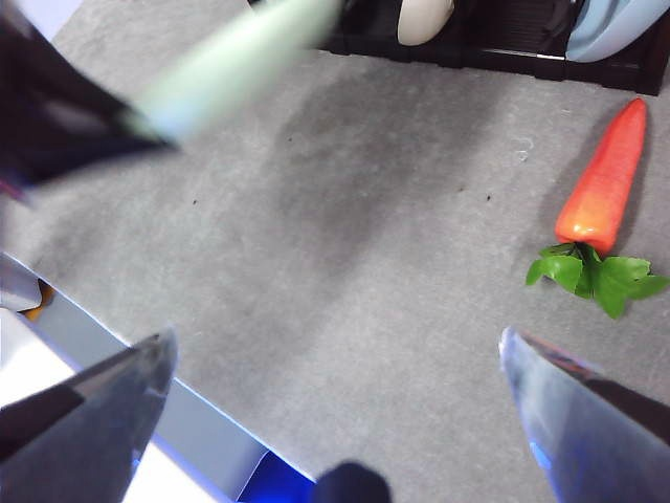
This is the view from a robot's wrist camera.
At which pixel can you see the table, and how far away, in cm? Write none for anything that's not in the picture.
(345,272), 40.8 centimetres
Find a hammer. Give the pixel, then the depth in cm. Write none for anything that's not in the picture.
none
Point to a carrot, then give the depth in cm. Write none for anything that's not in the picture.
(604,199), 32.5 centimetres
